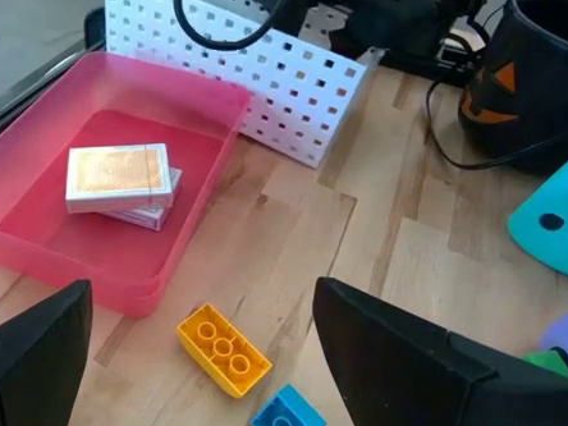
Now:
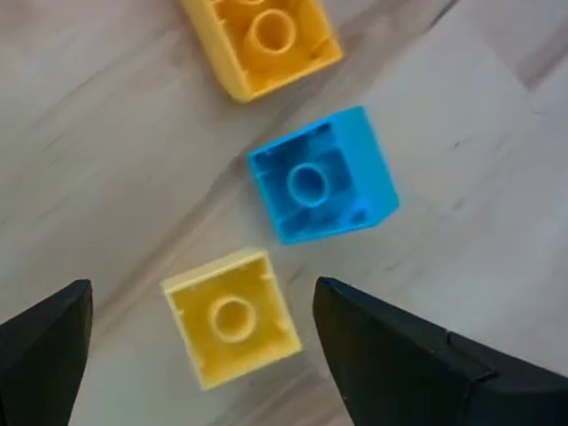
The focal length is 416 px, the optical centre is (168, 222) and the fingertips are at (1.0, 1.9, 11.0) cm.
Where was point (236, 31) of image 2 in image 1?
[223, 367]
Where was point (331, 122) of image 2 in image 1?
[278, 396]
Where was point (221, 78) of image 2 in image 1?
[225, 389]
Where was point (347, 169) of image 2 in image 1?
[295, 416]
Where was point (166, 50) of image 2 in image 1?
[194, 383]
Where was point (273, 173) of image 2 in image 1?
out of view
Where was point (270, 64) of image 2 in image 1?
[243, 378]
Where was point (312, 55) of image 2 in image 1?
[260, 366]
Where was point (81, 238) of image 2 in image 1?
out of view
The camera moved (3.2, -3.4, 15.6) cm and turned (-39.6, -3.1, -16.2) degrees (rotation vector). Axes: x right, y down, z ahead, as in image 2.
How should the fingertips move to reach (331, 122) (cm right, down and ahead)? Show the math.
Match in image 1: (278, 396)
Lens distortion: small
With the camera's turn undone = (278, 396) rotated by (39.6, 3.1, 16.2) degrees = (286, 126)
Disparity in x = 286 - 331 = -45 px
Pixels from centre = 286 - 168 = 118 px
Depth = (focal length × move right - pixels from centre × move ahead) / disparity = (416 × 3.2 - 118 × 15.6) / (-45) = (1331.2 - 1840.8) / (-45) = -509.6 / (-45) = 11.3 cm
Right of the camera = (x - centre x) × depth / focal length = (331 - 168) × 11.3 / 416 = 4.4 cm
Down from the camera = (y - centre y) × depth / focal length = (122 - 222) × 11.3 / 416 = -2.7 cm
Offset = (right, down, depth) - fingertips = (4.4, -2.7, 11.3) - (1.0, 1.9, 11.0) = (3.4, -4.6, 0.3) cm
Between the fingers? no
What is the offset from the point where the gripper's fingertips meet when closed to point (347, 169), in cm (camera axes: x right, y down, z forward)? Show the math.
Match in image 1: (295, 416)
Lens distortion: small
With the camera's turn undone = (295, 416) rotated by (39.6, 3.1, 16.2) degrees = (293, 147)
Disparity in x = 293 - 347 = -54 px
Pixels from centre = 293 - 168 = 125 px
Depth = (focal length × move right - pixels from centre × move ahead) / disparity = (416 × 3.2 - 125 × 15.6) / (-54) = (1331.2 - 1950) / (-54) = -618.8 / (-54) = 11.5 cm
Right of the camera = (x - centre x) × depth / focal length = (347 - 168) × 11.5 / 416 = 4.9 cm
Down from the camera = (y - centre y) × depth / focal length = (169 - 222) × 11.5 / 416 = -1.5 cm
Offset = (right, down, depth) - fingertips = (4.9, -1.5, 11.5) - (1.0, 1.9, 11.0) = (3.9, -3.4, 0.5) cm
Between the fingers? no
